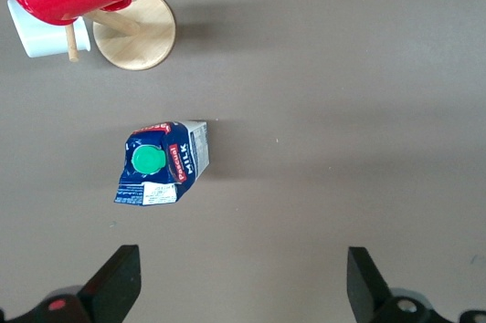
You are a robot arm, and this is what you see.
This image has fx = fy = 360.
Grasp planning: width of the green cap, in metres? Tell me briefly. 0.036m
